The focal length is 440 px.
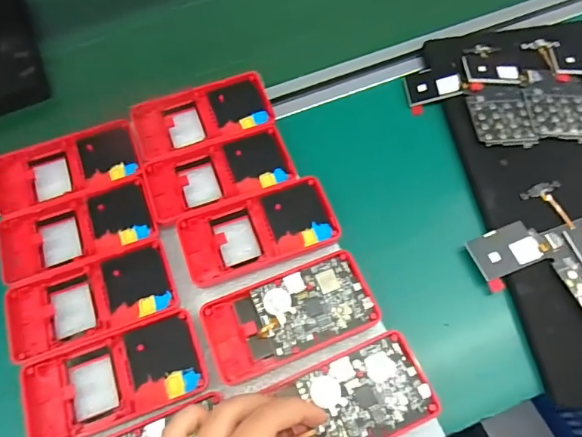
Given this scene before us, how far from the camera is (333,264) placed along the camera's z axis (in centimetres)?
33.4

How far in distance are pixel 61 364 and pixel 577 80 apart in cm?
50.3

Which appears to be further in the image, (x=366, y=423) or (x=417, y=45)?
(x=417, y=45)

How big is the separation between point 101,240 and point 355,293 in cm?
20.8

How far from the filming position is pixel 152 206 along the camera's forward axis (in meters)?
0.358

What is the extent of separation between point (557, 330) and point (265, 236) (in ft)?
0.744

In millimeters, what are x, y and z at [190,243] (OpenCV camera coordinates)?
(-80, 20, 343)

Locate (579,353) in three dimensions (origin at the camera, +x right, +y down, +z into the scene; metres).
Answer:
(0.204, 0.096, 0.312)

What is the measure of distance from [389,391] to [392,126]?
24.4cm

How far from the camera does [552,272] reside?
337 mm

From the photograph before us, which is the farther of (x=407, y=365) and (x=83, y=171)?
(x=83, y=171)

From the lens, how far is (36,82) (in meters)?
0.457

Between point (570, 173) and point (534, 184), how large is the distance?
3.1 cm

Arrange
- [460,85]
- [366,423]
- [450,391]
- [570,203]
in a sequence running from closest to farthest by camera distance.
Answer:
[366,423] → [450,391] → [570,203] → [460,85]

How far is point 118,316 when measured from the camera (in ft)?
1.060

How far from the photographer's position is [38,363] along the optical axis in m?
0.301

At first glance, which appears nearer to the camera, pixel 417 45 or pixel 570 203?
pixel 570 203

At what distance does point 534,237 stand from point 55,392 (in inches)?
14.63

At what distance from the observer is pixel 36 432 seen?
0.278 metres

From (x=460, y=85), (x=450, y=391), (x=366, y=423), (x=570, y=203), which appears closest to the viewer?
(x=366, y=423)

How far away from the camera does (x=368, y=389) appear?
0.293 meters

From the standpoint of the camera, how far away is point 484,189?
14.70 inches

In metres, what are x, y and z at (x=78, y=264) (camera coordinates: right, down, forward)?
(-0.168, 0.037, 0.336)
